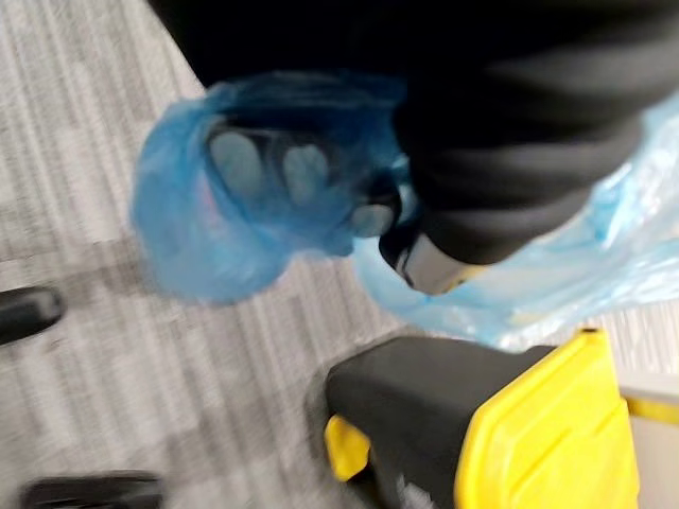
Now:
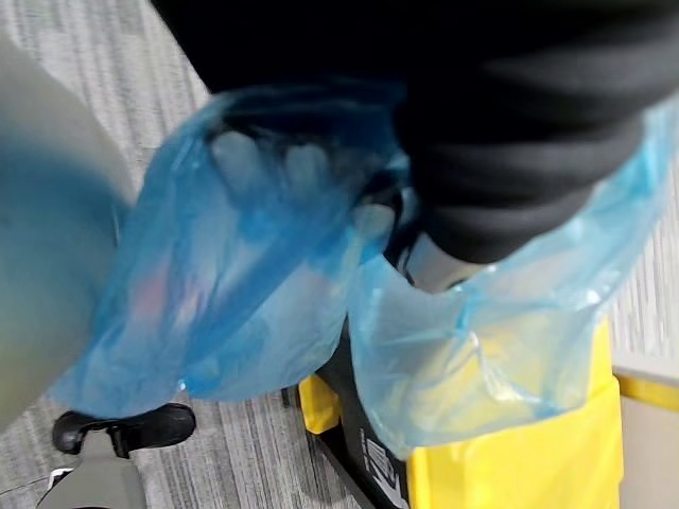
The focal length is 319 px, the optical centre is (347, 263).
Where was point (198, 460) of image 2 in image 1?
out of view
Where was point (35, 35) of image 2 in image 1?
[26, 135]
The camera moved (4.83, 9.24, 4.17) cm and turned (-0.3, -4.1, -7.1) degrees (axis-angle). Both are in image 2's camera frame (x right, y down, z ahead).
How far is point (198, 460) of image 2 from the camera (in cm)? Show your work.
Same point in image 1: out of view, so can't triangulate
Estimated depth ≈ 60.9 cm
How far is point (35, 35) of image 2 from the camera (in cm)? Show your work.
Same point in image 1: (26, 135)
Lens distortion: too large to triangulate
Estimated depth ≈ 47.8 cm
